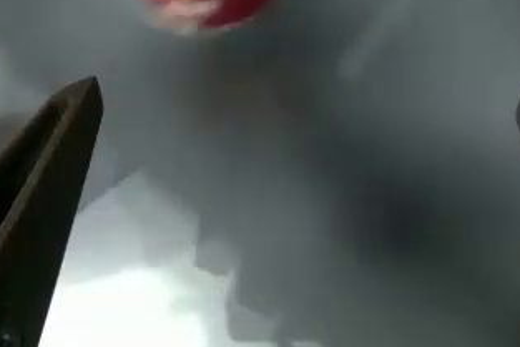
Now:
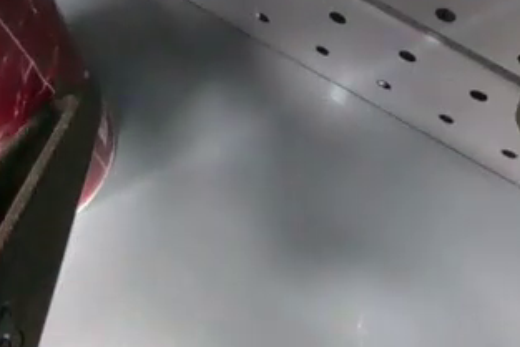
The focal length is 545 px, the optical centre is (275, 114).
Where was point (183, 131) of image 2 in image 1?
out of view
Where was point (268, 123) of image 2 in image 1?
out of view
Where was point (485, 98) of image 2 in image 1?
out of view
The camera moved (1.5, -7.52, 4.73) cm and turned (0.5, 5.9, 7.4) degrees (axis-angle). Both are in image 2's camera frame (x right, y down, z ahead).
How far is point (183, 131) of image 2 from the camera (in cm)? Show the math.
Same point in image 1: out of view, so can't triangulate
Estimated depth ≈ 21.4 cm
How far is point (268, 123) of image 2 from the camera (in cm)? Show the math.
Same point in image 1: out of view, so can't triangulate
Estimated depth ≈ 21.8 cm
